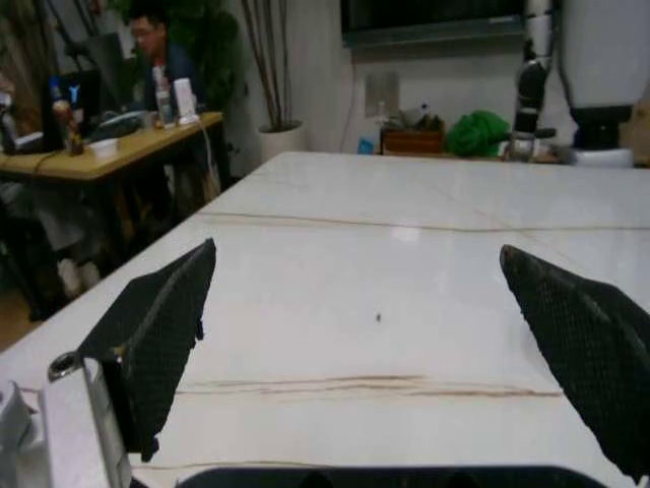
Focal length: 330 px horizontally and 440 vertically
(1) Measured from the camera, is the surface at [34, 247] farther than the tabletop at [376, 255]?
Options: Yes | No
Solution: Yes
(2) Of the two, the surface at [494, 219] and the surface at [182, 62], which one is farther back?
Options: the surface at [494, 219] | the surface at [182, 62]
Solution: the surface at [182, 62]
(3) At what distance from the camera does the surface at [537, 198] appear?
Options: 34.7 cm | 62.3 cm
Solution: 62.3 cm
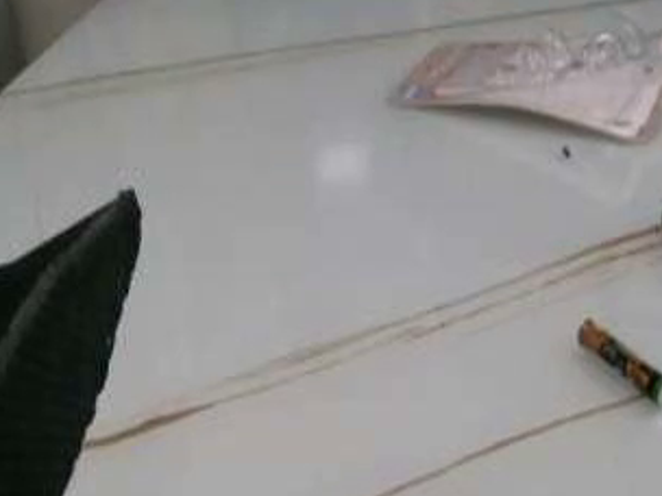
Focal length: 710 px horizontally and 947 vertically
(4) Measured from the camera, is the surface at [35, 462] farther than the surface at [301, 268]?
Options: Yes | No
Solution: No
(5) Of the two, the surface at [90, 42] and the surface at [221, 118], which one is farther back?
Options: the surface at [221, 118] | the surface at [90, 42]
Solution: the surface at [90, 42]
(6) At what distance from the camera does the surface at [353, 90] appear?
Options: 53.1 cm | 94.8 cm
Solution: 53.1 cm
